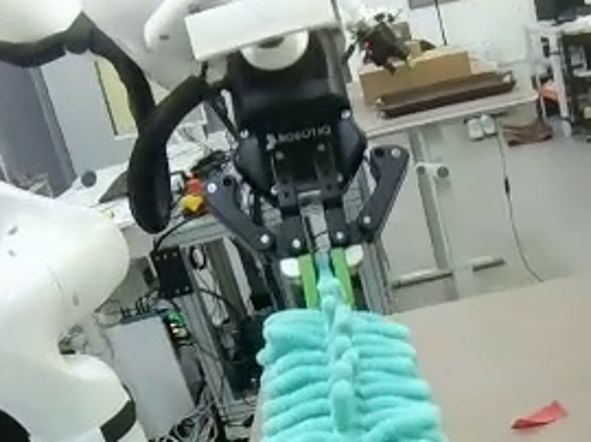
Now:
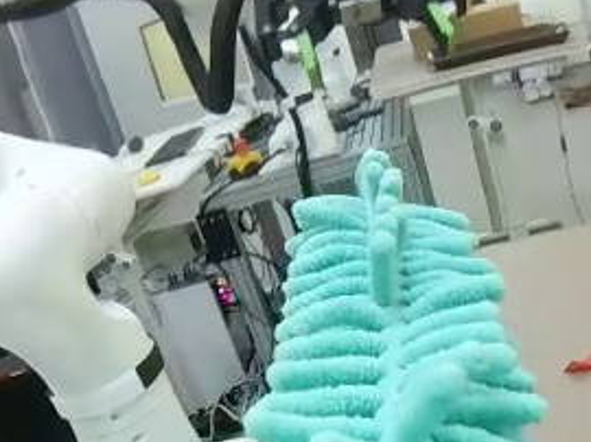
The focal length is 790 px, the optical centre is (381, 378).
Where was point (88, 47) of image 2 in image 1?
[41, 77]
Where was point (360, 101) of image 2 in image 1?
hidden
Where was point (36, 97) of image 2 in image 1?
out of view
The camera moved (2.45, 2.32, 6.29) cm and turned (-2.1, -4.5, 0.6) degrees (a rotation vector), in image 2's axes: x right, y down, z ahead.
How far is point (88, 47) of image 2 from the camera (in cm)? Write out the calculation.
In image 1: (41, 77)
Lens distortion: too large to triangulate
Estimated depth ≈ 468.6 cm
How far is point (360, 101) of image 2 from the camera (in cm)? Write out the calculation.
In image 1: hidden, so can't triangulate
Estimated depth ≈ 231.4 cm
